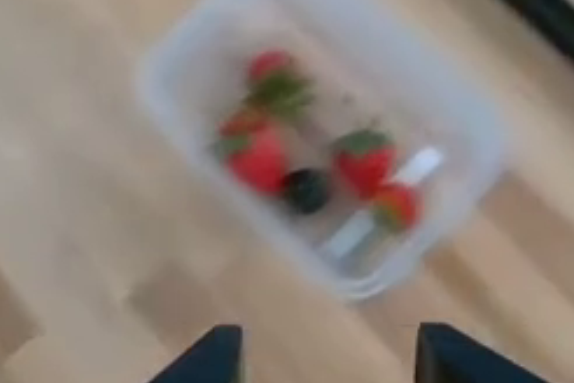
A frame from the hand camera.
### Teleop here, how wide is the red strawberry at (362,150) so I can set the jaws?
32 mm

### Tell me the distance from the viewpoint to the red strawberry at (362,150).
408 mm

